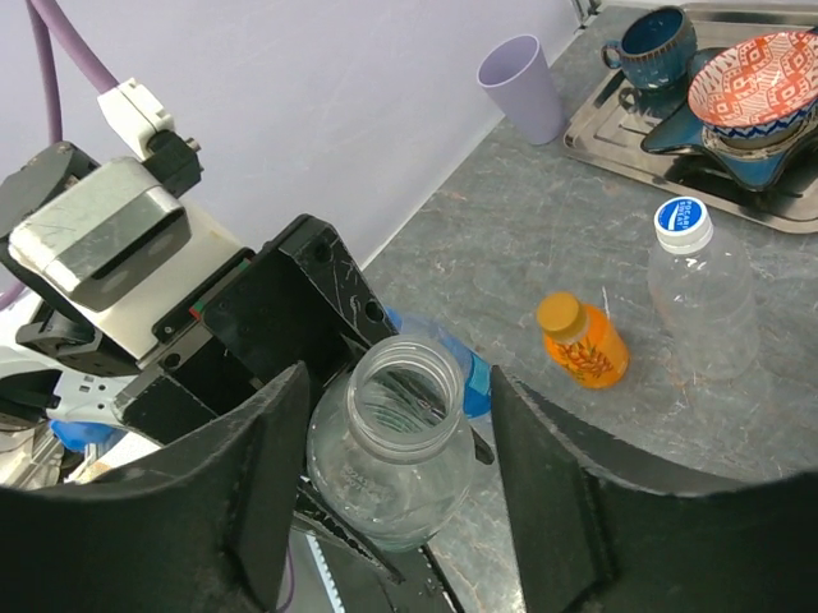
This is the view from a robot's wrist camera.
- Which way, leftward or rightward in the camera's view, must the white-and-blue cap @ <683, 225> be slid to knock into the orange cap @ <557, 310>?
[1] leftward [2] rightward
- 1
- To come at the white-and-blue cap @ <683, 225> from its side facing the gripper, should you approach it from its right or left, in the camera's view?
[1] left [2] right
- 1
